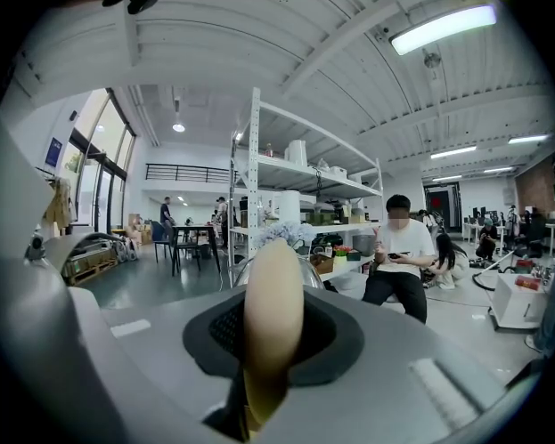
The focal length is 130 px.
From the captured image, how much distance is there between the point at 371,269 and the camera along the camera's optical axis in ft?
3.62

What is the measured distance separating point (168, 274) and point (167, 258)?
105.7 centimetres

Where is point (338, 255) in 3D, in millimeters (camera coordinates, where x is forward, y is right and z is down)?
(1222, 583, 329)

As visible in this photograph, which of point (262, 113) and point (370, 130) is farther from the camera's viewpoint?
point (370, 130)

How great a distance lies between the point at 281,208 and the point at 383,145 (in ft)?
11.46

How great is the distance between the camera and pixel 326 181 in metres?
1.17

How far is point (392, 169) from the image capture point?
3.48m

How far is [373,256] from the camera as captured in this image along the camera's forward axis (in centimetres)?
144.5

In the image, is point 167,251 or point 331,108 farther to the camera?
point 167,251

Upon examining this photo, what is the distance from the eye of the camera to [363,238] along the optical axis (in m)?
1.55

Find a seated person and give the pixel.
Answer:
(400, 261)

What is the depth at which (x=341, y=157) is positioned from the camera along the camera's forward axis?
4.855ft

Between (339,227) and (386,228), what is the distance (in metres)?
0.51

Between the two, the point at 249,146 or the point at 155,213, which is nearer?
the point at 249,146

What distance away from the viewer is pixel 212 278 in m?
1.74

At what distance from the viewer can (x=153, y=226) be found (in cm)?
211.7

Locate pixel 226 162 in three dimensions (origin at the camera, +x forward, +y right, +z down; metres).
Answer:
(6.088, -2.509, -2.936)

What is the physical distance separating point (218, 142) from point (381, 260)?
7399 millimetres
